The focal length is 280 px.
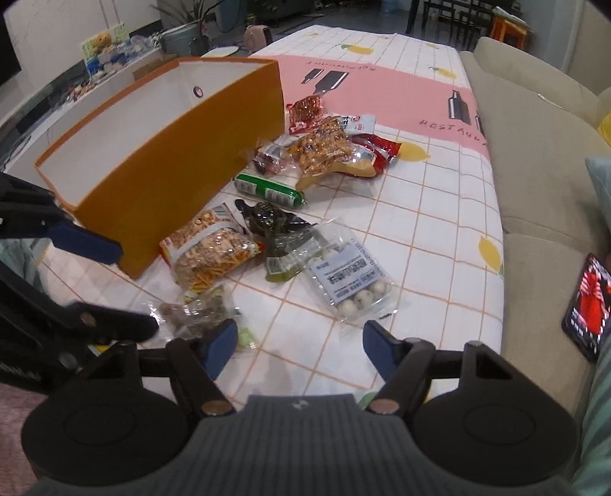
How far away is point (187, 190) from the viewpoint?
0.280 m

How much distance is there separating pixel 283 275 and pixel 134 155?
0.170 m

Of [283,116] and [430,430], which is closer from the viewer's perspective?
[430,430]

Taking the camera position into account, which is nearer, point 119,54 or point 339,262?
point 339,262

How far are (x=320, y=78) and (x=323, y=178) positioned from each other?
1.046 ft

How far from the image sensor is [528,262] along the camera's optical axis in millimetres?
257

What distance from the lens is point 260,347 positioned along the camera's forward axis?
0.228 meters

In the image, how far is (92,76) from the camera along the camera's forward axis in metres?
1.056

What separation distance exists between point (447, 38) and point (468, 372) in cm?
374.0

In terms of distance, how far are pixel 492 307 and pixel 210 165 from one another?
1.069ft

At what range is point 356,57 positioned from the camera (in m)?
0.567

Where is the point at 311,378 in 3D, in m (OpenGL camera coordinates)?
(0.008, -0.093, -0.213)

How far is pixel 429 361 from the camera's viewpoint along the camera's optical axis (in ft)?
0.257

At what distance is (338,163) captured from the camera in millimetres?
292

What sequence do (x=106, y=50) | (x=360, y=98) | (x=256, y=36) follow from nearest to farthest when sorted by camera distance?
1. (x=360, y=98)
2. (x=106, y=50)
3. (x=256, y=36)

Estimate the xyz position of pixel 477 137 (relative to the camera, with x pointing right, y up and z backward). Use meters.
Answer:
(0.287, 0.201, -0.373)

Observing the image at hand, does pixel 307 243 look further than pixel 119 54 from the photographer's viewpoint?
No

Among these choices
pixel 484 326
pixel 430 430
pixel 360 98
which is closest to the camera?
pixel 430 430

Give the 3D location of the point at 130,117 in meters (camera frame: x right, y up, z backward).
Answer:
(-0.258, 0.217, -0.341)

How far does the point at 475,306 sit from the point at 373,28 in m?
3.285

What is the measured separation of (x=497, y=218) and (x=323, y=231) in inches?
8.57

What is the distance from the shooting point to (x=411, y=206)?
296mm

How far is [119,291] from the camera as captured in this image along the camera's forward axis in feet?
0.853
